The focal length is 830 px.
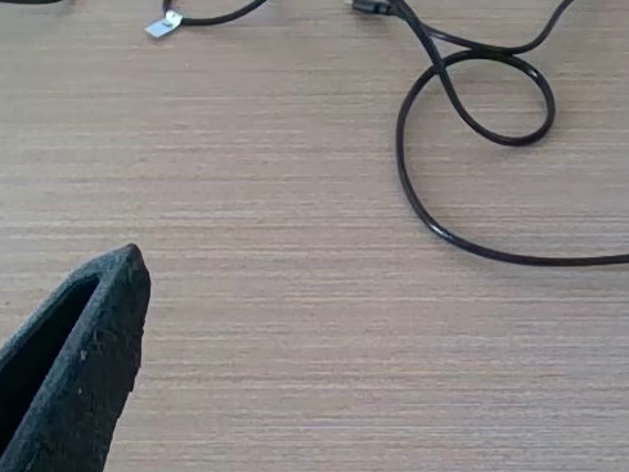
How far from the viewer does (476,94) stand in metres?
0.395

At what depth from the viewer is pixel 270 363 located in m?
0.319

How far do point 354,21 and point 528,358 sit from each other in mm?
208

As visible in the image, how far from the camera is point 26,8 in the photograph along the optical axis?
0.458m

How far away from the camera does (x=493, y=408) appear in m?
0.299

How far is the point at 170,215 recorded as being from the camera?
0.366 metres

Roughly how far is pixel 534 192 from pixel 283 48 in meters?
0.149

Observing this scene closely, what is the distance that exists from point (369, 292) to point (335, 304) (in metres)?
0.015

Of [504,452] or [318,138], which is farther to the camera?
[318,138]

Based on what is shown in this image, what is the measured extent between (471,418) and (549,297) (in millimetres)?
63

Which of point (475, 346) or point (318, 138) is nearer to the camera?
point (475, 346)

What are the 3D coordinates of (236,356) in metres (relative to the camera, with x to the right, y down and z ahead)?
(-0.029, 0.047, 0.322)

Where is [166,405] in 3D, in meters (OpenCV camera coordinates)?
(-0.054, 0.063, 0.312)

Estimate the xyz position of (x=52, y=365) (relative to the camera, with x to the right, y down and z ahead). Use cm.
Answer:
(-3.0, 1.5, 9.7)

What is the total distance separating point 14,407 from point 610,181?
1.031 ft

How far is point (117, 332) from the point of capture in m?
0.109

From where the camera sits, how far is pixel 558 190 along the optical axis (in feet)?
1.171

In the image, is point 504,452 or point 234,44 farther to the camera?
point 234,44

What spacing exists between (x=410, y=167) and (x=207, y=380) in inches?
5.16

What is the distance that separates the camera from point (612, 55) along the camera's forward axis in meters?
0.403

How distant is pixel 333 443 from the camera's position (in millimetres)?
297
